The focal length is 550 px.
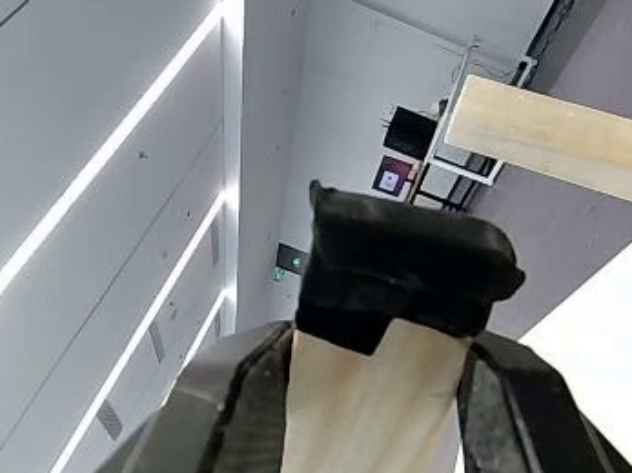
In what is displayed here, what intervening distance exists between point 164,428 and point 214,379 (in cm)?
1.1

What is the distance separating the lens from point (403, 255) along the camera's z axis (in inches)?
3.43

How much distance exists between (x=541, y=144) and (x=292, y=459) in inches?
7.12

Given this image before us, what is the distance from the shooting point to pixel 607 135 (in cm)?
23.0

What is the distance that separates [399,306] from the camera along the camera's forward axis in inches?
3.53

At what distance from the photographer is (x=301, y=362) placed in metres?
0.10

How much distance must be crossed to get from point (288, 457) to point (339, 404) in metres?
0.01

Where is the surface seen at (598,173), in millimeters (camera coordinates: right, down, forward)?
(120, -27, 228)

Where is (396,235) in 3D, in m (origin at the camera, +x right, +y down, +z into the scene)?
(0.013, 0.000, 0.087)

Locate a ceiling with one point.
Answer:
[17, 99]

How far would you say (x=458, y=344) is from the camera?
0.09 m

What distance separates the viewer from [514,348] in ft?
0.28

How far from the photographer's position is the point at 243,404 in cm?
7.3

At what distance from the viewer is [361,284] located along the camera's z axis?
3.53 inches
